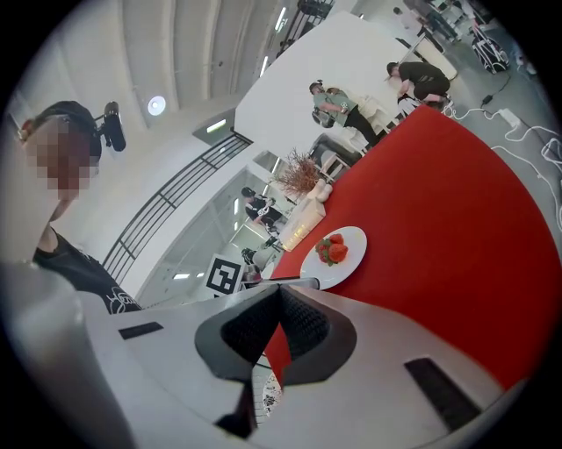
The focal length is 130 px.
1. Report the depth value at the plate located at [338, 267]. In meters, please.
0.22 meters.
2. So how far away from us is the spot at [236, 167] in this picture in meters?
3.32 meters.
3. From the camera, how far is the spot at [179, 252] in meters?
2.94 meters.
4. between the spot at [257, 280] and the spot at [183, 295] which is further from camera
The spot at [183, 295].
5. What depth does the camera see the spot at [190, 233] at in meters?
2.99 meters.
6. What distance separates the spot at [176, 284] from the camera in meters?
3.43 meters.
